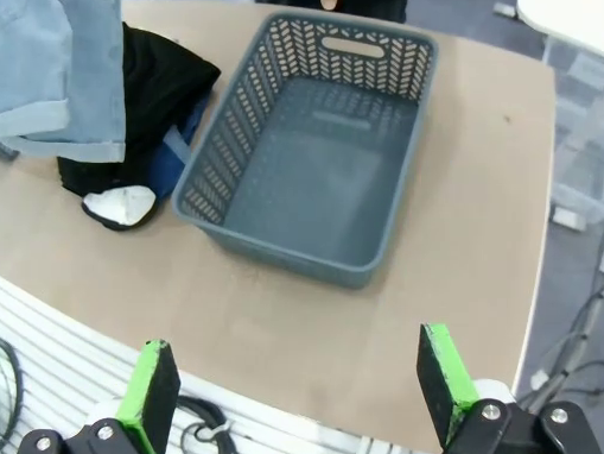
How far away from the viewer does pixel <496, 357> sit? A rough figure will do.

approximately 450 mm

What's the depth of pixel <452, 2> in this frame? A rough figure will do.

approximately 1821 mm

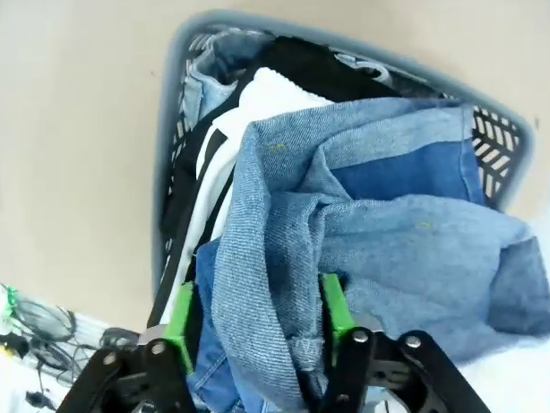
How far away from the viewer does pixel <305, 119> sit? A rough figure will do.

approximately 144 mm

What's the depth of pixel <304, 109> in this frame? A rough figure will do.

approximately 144 mm

